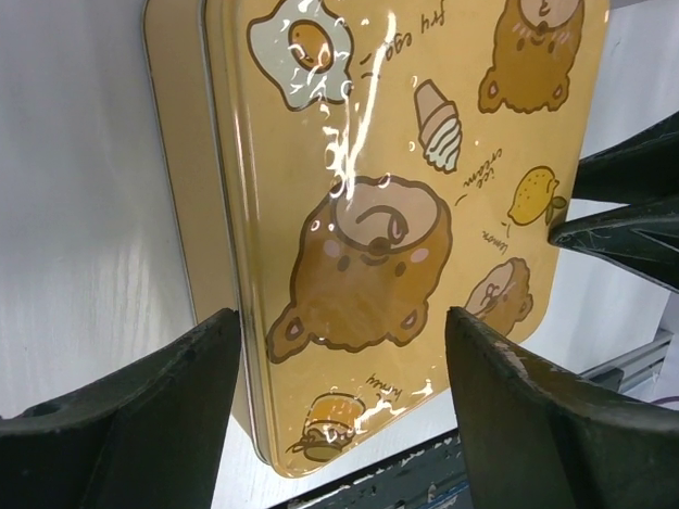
1. What's the camera depth reading for point (130, 136), in cm? Format: JSON
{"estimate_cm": 15.9}
2. I'd like the distance from the camera to point (206, 98). [cm] Format: JSON
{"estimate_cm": 12.2}
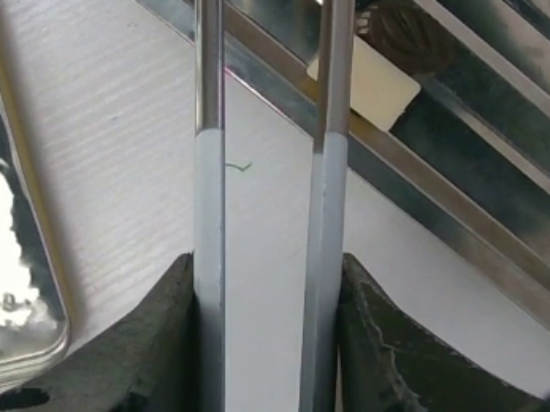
3. What's the camera depth reading for point (422, 29), in cm? Format: JSON
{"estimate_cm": 23.9}
4. I'd like the distance from the camera to point (523, 271). [cm] Format: JSON
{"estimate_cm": 26.4}
